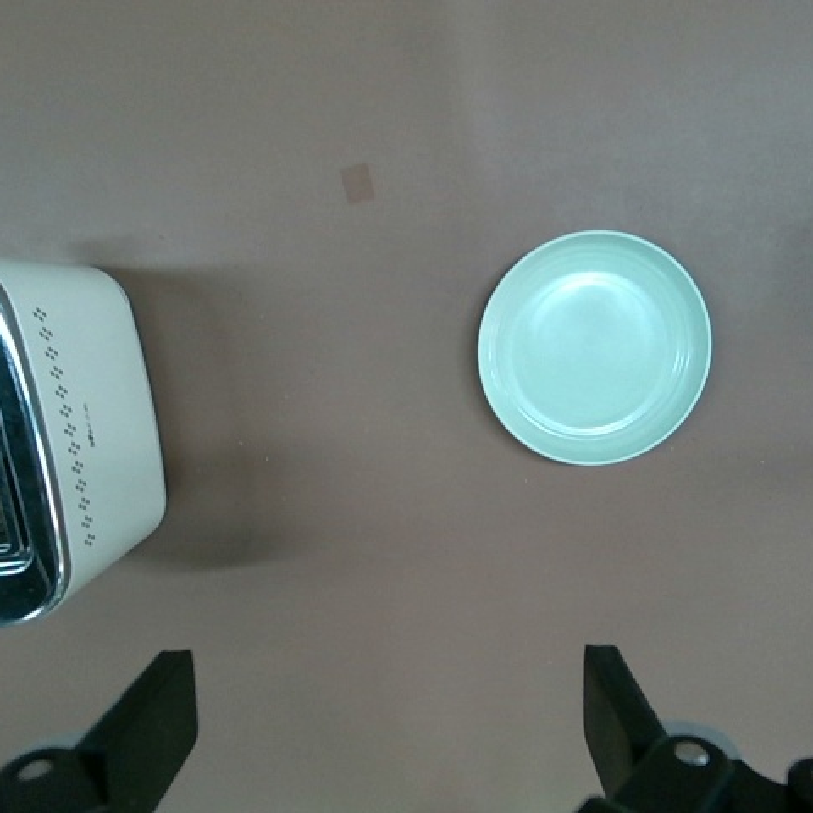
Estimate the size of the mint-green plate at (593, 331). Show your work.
Actual size ≈ 19.9 cm
Opposite edges: (594, 232), (594, 464)
Apparent size = 464 − 232 = 232 px
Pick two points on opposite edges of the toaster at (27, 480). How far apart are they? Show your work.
Actual size ≈ 24.3 cm
Opposite edges: (27, 261), (27, 619)
Apparent size = 619 − 261 = 358 px
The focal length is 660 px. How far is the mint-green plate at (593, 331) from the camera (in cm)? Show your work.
Distance from the camera = focal length × actual size ÷ apparent size = 660 × 19.9 ÷ 232 = 56.6 cm
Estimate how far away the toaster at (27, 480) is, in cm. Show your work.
Distance from the camera = focal length × actual size ÷ apparent size = 660 × 24.3 ÷ 358 = 44.8 cm
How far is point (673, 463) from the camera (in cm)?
59.6
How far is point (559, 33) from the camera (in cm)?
53.7
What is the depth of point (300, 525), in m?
0.611
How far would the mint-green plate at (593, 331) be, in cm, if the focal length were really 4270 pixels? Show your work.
Distance from the camera = focal length × actual size ÷ apparent size = 4270 × 19.9 ÷ 232 = 366.3 cm
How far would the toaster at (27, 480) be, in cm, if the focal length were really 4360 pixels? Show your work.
Distance from the camera = focal length × actual size ÷ apparent size = 4360 × 24.3 ÷ 358 = 295.9 cm
